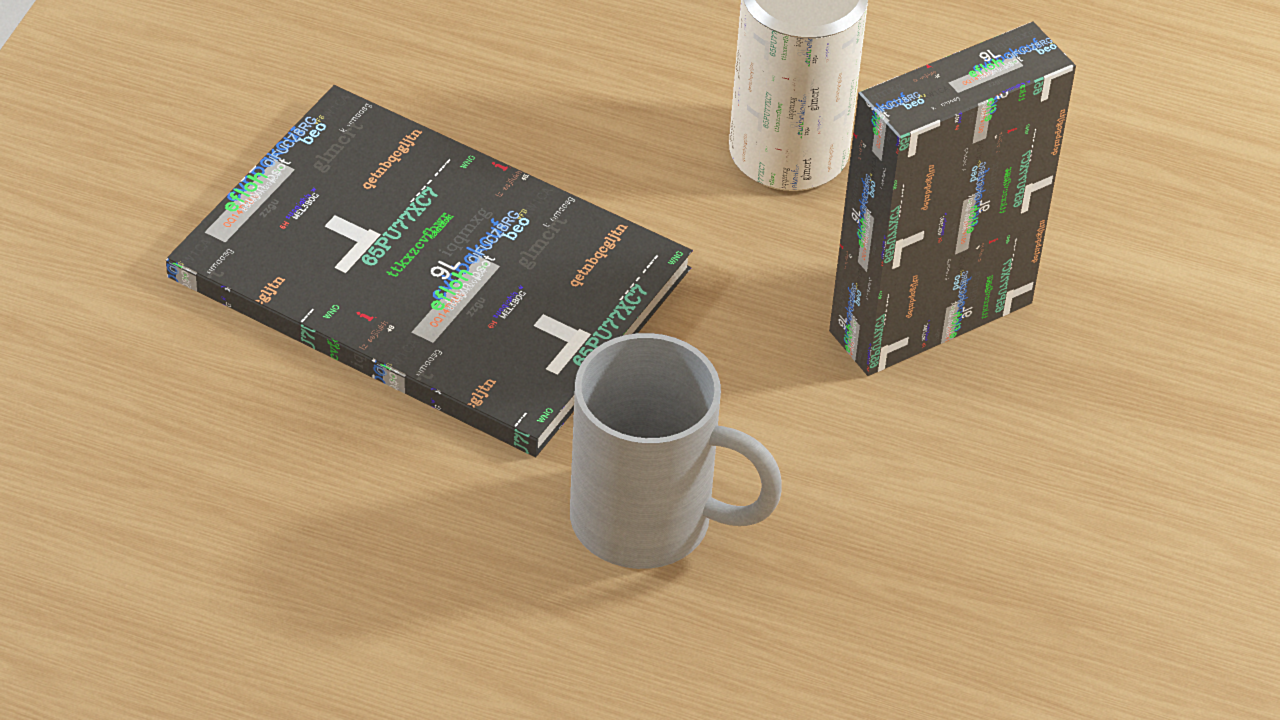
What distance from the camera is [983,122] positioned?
67.66 inches

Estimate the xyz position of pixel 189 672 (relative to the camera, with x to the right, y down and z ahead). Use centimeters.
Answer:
(-21.5, 14.9, 167.7)

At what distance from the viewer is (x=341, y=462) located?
1768mm

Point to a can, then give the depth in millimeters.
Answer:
(795,90), 1846 millimeters

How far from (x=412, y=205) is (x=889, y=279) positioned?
0.885 ft

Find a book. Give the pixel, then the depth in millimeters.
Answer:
[429,266], 1840 millimeters

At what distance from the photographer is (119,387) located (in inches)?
70.65

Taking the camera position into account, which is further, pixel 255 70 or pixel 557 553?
pixel 255 70

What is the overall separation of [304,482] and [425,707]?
152 millimetres

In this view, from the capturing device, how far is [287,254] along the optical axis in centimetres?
184.1

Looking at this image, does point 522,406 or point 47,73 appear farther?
point 47,73

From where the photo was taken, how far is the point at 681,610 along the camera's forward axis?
1.714m

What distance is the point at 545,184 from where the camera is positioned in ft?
6.178

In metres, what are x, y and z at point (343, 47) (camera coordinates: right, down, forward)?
(-0.166, -0.175, 1.968)

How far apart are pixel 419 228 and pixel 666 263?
0.434ft

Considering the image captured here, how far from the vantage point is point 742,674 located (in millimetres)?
1690

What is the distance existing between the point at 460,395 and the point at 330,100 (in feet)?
0.738

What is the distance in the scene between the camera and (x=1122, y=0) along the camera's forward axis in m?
2.020
